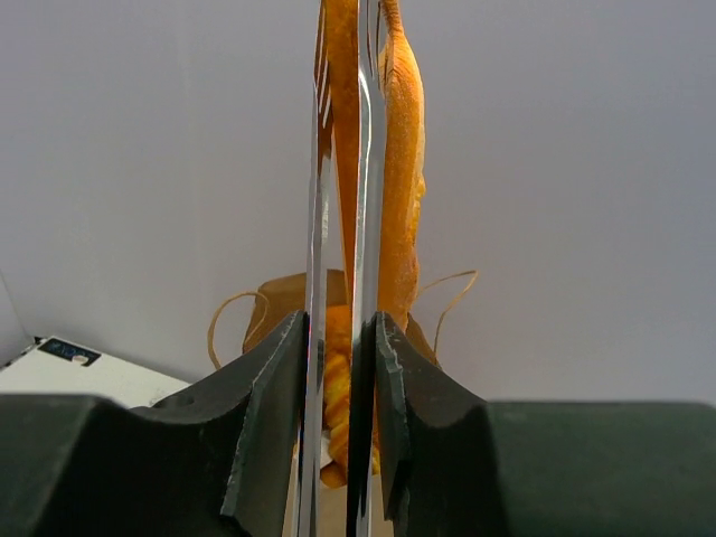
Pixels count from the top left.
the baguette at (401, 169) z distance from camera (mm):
151
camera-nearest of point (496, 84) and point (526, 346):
point (496, 84)
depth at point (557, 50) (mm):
383
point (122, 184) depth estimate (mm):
585
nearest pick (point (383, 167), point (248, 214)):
point (383, 167)
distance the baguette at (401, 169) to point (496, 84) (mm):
315
